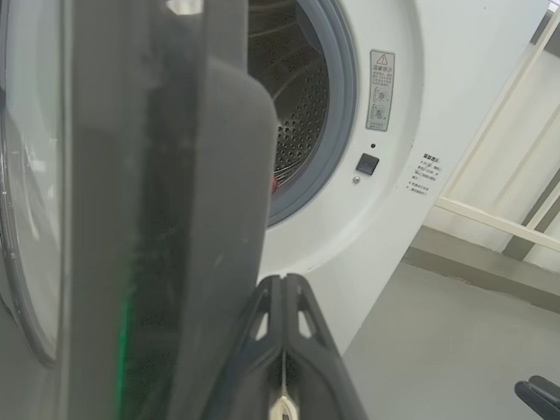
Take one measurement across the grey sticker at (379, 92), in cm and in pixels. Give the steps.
True span ≈ 7.9 cm
Endpoints: (377, 130), (383, 52)
Apparent span = √((383 − 377)² + (130 − 52)²) = 78 px
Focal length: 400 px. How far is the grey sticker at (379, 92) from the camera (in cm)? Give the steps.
Depth = focal length × true span / apparent span = 400 × 7.9 / 78 = 40.5 cm
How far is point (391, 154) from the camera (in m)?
0.448
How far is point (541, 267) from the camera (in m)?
1.505
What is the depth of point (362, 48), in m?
0.394
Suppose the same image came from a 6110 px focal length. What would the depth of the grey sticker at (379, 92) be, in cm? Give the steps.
Depth = focal length × true span / apparent span = 6110 × 7.9 / 78 = 618.8 cm
